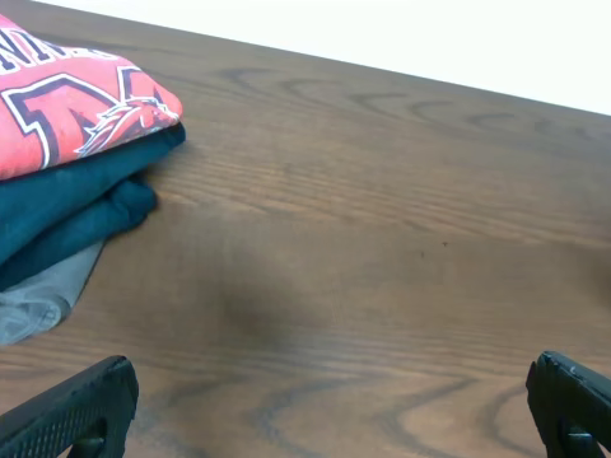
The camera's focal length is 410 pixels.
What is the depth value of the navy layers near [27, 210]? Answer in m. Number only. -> 0.301
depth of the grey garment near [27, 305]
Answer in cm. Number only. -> 34.1
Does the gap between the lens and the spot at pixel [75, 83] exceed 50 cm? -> no
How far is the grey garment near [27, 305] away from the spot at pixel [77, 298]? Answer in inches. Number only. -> 1.4
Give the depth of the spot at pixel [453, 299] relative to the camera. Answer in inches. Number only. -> 17.4
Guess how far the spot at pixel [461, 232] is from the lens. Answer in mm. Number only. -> 505
